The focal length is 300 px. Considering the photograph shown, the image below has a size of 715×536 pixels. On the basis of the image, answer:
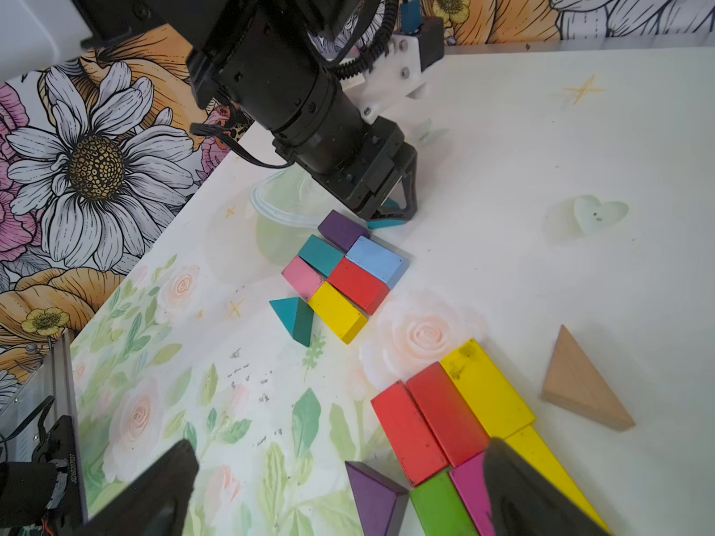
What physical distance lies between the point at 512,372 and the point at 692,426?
86 mm

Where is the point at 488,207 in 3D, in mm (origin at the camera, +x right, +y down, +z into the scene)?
(118, -51, 285)

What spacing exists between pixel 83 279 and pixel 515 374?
27.65 inches

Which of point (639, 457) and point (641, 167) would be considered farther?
point (641, 167)

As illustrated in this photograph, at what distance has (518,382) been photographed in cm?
21.2

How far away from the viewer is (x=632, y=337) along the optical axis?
7.86 inches

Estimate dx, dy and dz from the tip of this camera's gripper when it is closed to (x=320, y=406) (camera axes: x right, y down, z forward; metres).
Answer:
(-0.028, 0.061, 0.168)

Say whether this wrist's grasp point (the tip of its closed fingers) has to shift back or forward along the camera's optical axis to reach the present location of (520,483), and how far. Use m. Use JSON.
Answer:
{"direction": "back", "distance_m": 0.017}

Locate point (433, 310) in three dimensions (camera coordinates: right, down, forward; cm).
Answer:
(6.3, 3.4, 26.0)

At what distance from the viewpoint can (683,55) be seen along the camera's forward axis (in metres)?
0.278

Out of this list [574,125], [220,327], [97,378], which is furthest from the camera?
[97,378]

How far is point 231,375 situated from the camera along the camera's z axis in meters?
0.319

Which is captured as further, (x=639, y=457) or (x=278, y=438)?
(x=278, y=438)

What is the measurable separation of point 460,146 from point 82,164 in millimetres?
591

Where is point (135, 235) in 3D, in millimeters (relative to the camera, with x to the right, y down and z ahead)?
(-440, -59, 566)

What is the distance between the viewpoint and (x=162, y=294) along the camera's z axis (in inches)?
17.88

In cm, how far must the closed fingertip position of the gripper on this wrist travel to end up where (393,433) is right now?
13.7

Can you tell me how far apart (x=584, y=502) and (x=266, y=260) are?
0.347 meters

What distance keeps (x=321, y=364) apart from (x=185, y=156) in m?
0.523

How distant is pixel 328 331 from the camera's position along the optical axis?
0.962 ft

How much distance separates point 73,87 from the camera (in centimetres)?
44.4

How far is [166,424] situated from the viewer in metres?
0.325

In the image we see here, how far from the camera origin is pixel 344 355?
275 mm

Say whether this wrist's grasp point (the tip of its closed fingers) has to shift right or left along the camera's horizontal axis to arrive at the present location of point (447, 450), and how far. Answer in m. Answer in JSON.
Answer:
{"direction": "right", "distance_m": 0.064}

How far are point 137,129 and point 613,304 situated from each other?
2.255 ft

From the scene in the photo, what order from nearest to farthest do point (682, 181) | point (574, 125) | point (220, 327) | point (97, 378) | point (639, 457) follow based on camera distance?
point (639, 457), point (682, 181), point (574, 125), point (220, 327), point (97, 378)

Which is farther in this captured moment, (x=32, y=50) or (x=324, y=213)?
(x=324, y=213)
